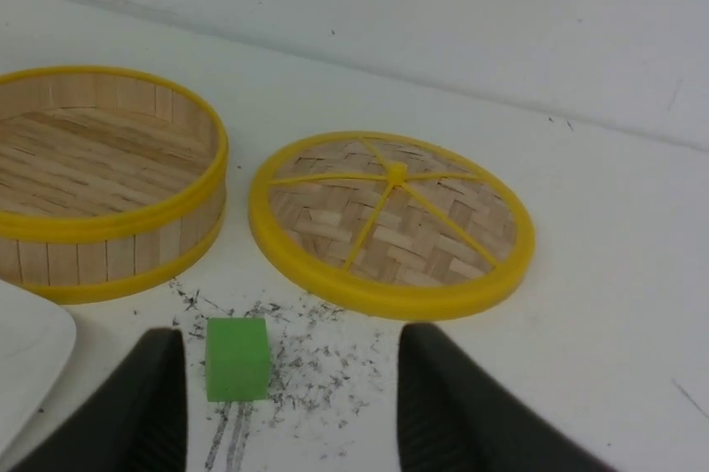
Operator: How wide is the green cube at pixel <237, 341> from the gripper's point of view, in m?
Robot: ~0.037 m
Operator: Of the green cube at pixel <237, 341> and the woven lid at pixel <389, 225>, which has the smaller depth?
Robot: the green cube
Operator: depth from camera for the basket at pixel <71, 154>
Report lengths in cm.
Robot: ~59.8 cm
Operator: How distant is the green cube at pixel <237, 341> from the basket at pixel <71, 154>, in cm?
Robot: ~24.0 cm
